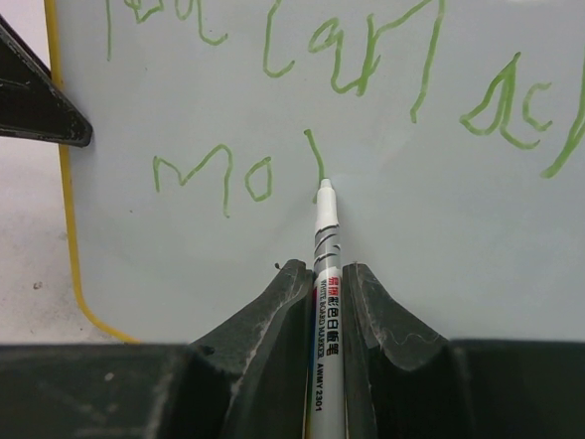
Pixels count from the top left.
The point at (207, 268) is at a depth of 9.8 inches.
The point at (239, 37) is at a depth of 7.4 inches.
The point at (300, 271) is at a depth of 5.1 inches.
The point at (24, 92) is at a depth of 8.9 inches.
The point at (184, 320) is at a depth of 10.9 inches.
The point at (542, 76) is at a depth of 5.5 inches.
